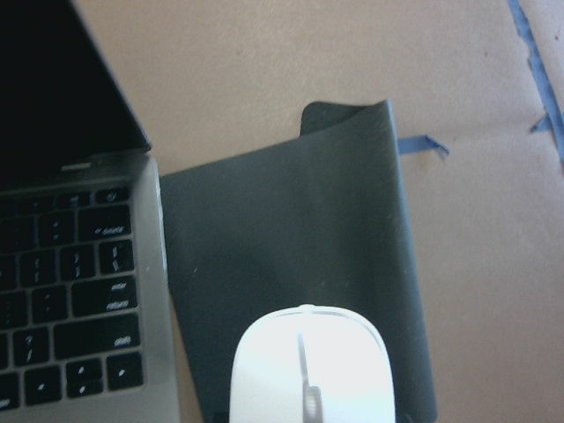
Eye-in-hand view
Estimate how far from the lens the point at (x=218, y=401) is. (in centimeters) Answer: 21 centimeters
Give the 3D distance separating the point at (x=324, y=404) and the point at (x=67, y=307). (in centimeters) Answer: 14 centimeters
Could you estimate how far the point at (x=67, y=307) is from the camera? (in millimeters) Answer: 206 millimeters
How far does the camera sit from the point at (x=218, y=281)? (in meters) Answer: 0.22 meters
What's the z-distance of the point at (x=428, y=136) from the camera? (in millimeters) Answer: 251 millimeters
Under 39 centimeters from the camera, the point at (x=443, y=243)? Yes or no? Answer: Yes
